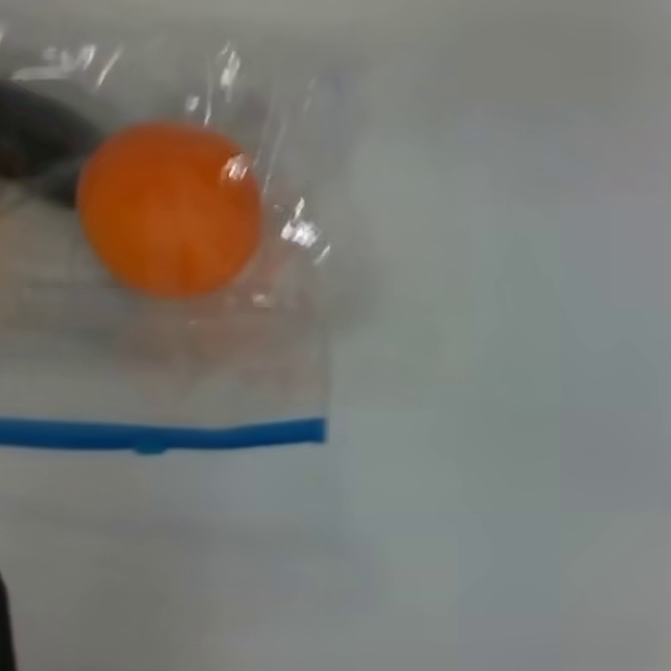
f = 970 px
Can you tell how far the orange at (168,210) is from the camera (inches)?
roughly 16.0 in
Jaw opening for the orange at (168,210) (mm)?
roughly 78 mm
